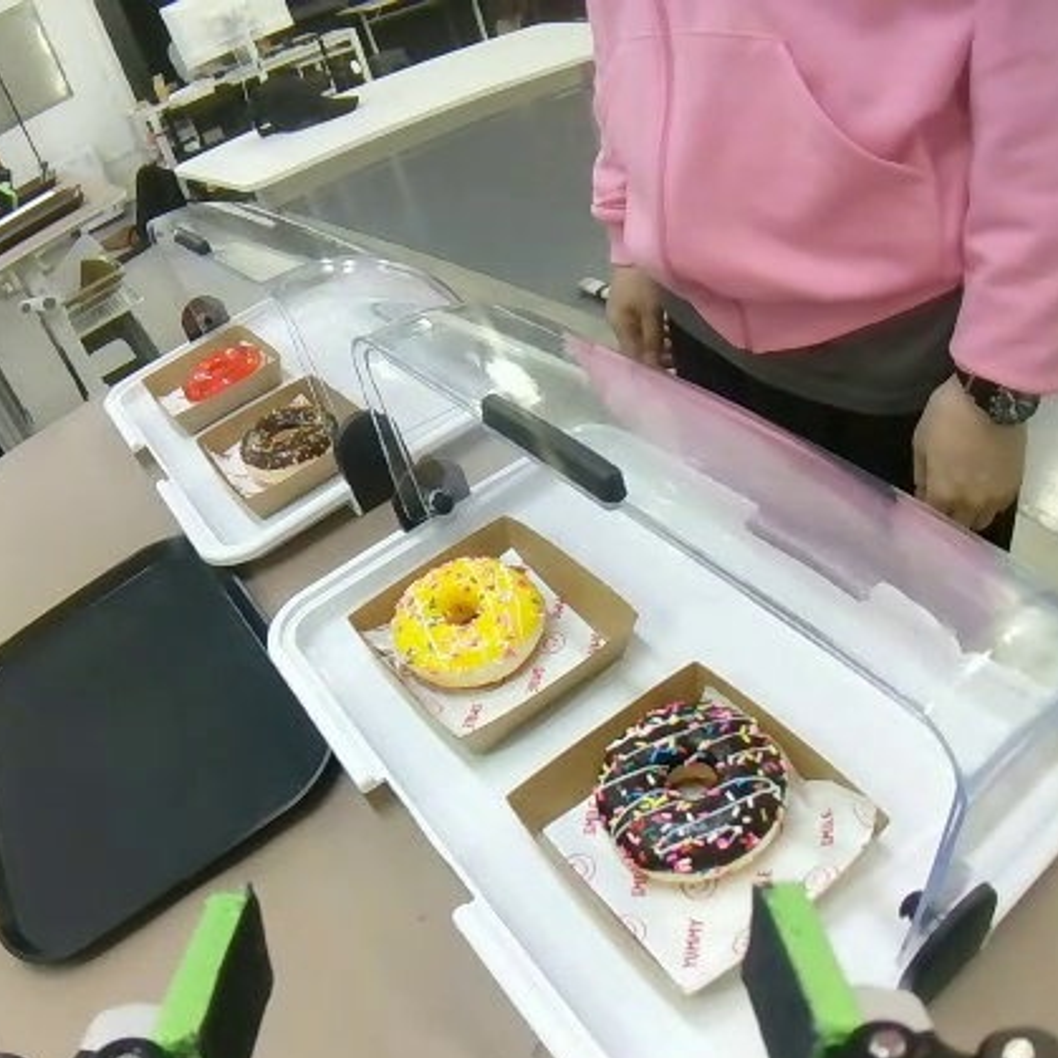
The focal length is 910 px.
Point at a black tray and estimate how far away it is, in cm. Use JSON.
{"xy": [135, 738], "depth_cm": 61.0}
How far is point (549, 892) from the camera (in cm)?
44.1
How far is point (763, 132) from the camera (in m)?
0.490
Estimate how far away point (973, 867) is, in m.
0.314
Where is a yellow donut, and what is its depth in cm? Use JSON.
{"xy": [465, 624], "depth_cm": 56.1}
